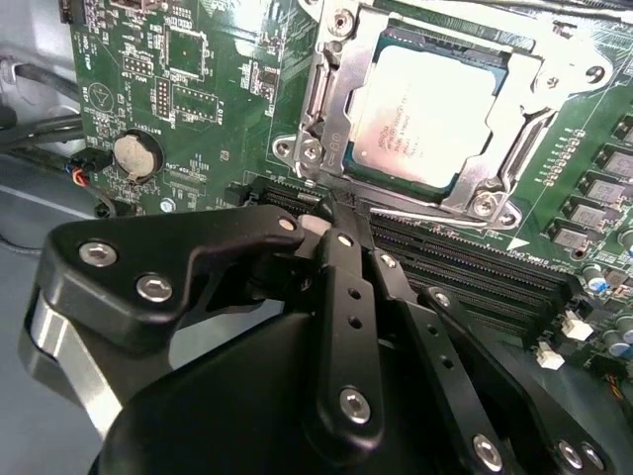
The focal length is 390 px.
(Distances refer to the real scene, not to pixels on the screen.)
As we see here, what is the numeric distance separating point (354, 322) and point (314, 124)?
8.8 centimetres

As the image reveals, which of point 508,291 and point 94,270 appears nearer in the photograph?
point 94,270

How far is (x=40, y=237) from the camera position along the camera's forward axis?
0.598ft

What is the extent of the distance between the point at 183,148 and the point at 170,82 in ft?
0.09

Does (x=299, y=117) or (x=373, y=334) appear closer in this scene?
(x=373, y=334)

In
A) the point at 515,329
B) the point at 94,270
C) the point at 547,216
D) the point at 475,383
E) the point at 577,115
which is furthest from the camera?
the point at 515,329

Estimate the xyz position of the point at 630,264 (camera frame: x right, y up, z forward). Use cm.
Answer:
(12.4, -1.1, 15.2)

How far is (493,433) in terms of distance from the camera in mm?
69

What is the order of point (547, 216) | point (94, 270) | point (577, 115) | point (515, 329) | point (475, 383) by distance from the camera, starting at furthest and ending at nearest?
point (515, 329) > point (547, 216) > point (577, 115) > point (475, 383) > point (94, 270)

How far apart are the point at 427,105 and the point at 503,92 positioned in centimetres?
2.4

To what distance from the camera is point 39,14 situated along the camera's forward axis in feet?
0.56

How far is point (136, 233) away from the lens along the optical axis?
7.9cm

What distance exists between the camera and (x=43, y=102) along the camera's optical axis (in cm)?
19.9

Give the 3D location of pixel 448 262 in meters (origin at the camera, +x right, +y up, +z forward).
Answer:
(0.058, -0.012, 0.170)

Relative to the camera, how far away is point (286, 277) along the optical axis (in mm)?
110

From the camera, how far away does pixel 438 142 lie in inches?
5.44

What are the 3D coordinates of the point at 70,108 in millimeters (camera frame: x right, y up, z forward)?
(-123, 64, 196)

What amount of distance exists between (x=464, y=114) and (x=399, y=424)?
0.10 metres

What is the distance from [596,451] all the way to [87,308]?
0.10 metres

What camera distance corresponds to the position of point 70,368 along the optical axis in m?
0.07

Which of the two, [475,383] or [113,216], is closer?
[475,383]

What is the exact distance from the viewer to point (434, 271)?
17.4cm

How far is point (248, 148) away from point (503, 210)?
0.346 ft
